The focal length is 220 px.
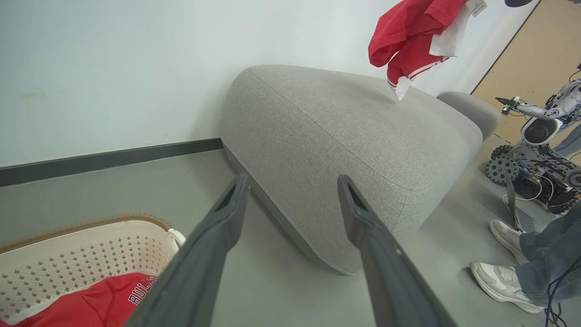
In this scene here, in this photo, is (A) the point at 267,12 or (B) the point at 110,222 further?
(A) the point at 267,12

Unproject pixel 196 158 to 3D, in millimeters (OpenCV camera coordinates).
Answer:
(-307, -46, 705)

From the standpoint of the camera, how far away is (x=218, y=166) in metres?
0.714

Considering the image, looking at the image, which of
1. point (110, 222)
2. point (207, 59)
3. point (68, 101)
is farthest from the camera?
point (207, 59)

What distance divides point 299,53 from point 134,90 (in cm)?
48.8

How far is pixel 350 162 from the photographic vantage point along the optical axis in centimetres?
39.9

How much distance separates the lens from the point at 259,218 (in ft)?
2.052

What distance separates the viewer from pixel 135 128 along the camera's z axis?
559 mm

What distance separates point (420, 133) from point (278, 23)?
1.565 feet

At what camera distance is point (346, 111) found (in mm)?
472

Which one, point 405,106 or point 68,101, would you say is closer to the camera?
point 68,101

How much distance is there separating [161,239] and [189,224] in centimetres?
15.8

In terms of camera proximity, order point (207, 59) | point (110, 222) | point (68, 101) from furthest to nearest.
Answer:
point (207, 59) > point (68, 101) > point (110, 222)

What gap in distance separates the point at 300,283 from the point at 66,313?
0.426 meters

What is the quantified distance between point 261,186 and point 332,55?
1.910ft

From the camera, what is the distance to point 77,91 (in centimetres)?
43.1

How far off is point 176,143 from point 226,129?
18.0 centimetres

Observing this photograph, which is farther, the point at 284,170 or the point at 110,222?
the point at 284,170

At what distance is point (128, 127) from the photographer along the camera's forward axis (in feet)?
1.794

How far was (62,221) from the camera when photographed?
16.90 inches

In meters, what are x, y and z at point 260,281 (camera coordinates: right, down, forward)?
(-0.071, 0.248, 0.497)

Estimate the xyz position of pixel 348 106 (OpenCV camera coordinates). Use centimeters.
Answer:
(12.7, -14.8, 49.1)

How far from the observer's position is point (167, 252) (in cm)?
37.7
